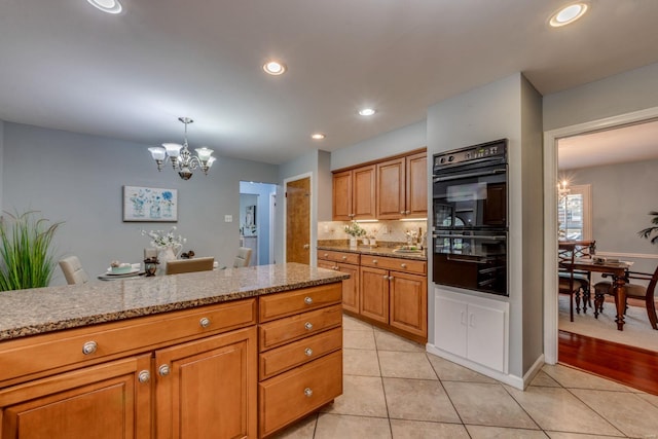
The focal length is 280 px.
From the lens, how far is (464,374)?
91.0 inches

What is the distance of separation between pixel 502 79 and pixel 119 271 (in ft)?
12.7

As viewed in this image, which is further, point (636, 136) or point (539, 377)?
point (636, 136)

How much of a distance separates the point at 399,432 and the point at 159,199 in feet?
13.9

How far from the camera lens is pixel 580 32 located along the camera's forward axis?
1694mm

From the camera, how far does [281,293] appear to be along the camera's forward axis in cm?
155

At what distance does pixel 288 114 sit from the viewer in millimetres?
2982

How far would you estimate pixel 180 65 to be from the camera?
2.04 meters

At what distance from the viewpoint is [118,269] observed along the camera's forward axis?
9.36 ft

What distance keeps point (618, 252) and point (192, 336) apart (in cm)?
700

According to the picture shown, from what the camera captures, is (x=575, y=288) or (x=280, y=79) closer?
(x=280, y=79)

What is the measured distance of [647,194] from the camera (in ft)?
15.8

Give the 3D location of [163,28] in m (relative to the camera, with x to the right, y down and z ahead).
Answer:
(-0.98, -1.13, 1.66)

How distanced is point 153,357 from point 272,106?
91.9 inches

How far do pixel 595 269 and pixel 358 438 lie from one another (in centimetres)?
360

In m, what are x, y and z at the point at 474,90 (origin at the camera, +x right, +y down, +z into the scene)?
(1.23, -1.09, 2.38)

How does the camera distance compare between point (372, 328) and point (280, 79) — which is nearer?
point (280, 79)

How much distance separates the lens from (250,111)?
2889 millimetres

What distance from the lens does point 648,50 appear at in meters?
1.86

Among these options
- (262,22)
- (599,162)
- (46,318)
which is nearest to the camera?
(46,318)

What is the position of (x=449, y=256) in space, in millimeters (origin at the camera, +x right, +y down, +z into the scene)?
(1065, 326, 2477)

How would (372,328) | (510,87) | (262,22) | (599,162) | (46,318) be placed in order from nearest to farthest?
(46,318), (262,22), (510,87), (372,328), (599,162)

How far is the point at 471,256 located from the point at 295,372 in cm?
166
